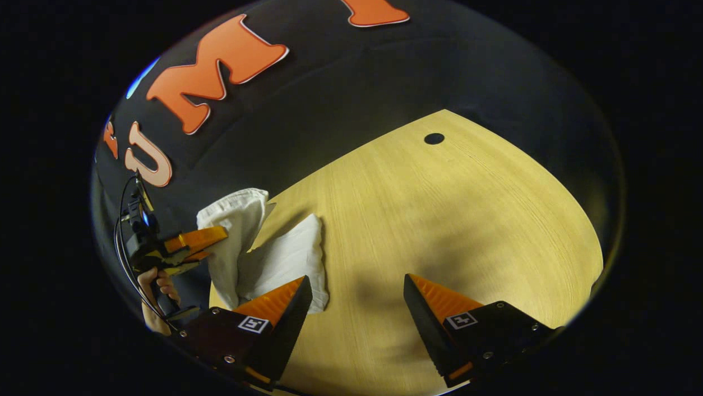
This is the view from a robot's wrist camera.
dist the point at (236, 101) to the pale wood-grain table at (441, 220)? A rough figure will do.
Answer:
53 centimetres
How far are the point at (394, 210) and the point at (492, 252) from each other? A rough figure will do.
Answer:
19 centimetres
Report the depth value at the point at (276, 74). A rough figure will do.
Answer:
29 centimetres
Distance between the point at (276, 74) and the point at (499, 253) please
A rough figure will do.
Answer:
57 centimetres
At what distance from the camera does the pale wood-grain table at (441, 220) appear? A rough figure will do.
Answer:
26 centimetres
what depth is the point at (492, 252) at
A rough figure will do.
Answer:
18 centimetres
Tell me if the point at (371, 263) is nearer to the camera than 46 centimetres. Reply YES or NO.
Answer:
YES
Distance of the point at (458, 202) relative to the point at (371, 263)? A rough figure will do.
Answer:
19 centimetres
